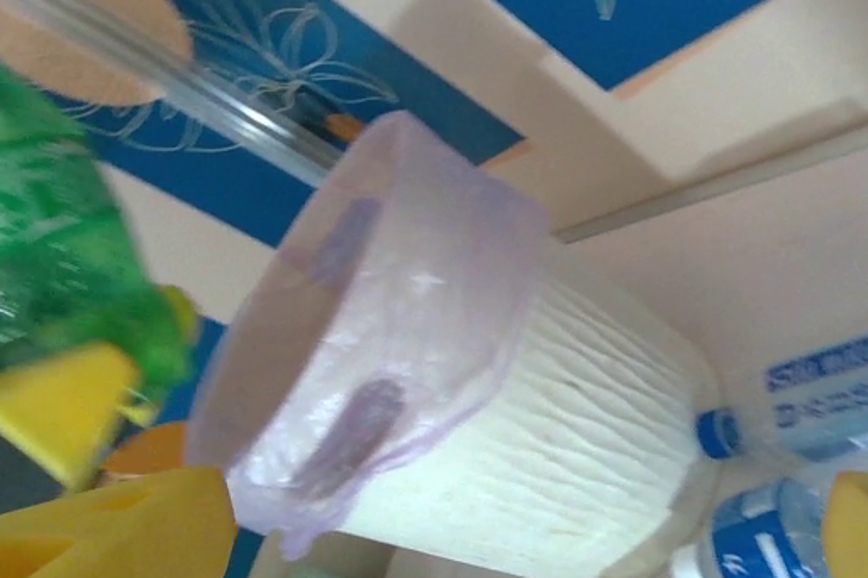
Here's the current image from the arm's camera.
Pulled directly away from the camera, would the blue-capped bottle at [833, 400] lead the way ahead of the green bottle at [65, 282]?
yes

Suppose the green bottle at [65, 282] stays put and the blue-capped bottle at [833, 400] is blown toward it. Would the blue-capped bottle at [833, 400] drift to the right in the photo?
no

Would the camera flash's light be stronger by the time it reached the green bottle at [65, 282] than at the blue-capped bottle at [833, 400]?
yes

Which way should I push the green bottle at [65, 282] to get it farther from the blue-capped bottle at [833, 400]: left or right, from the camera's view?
left

